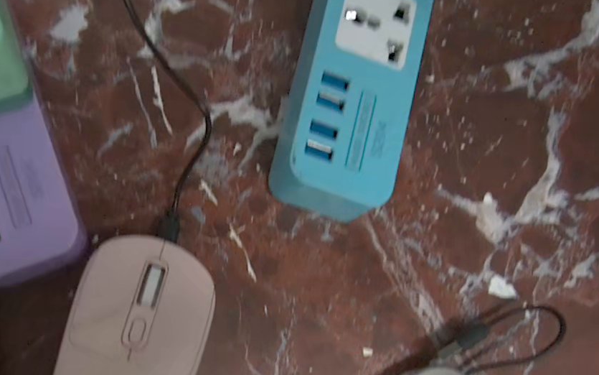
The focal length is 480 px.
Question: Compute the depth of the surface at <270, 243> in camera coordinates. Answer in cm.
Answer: The surface at <270, 243> lies at roughly 23.8 cm from the camera.

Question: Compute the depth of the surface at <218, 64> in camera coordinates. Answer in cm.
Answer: The surface at <218, 64> lies at roughly 25.2 cm from the camera.

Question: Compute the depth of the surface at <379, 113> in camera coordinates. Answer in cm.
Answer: The surface at <379, 113> lies at roughly 23.7 cm from the camera.

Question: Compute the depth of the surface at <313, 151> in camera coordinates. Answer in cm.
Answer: The surface at <313, 151> lies at roughly 22.4 cm from the camera.

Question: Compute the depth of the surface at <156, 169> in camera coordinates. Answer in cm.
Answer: The surface at <156, 169> lies at roughly 22.9 cm from the camera.

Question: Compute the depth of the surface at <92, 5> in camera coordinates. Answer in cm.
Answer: The surface at <92, 5> lies at roughly 23.9 cm from the camera.

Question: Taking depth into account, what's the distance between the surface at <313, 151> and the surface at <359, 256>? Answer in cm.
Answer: In the real scene, the surface at <313, 151> and the surface at <359, 256> are separated by 5.9 cm, point to point.

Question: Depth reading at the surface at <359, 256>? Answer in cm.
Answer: The distance between the lens and the surface at <359, 256> is 25.0 cm.

